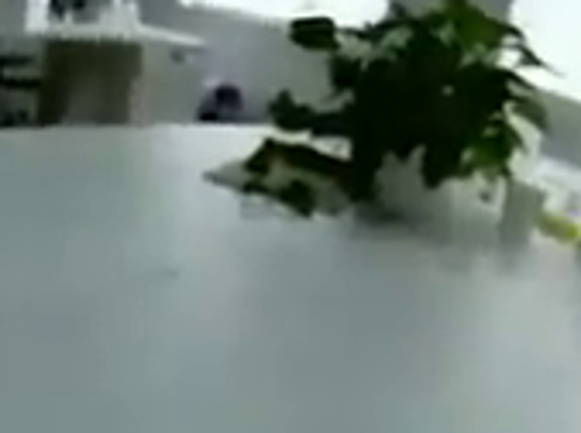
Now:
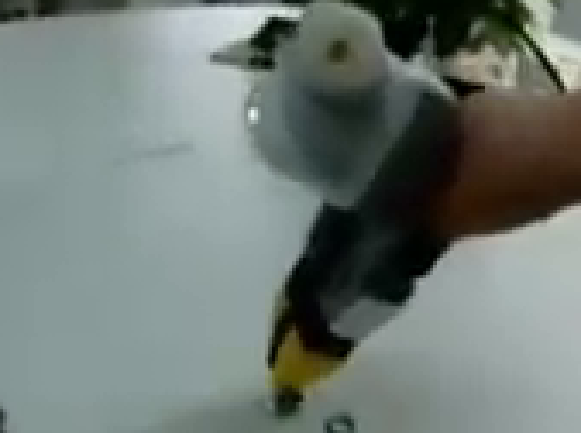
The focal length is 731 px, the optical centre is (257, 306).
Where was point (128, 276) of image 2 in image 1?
[117, 401]
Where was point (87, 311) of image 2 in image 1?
out of view
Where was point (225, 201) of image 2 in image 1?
[214, 328]
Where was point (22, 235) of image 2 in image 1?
[15, 353]
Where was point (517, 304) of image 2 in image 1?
out of view
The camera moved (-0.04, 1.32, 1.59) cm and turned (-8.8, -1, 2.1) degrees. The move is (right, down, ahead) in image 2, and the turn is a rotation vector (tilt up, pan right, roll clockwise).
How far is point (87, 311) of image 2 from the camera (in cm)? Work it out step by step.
Same point in image 1: out of view, so can't triangulate
Depth by eye ≈ 47.0 cm
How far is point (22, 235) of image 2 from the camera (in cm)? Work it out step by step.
Same point in image 1: (15, 353)
Lens distortion: too large to triangulate
Depth by eye ≈ 53.8 cm
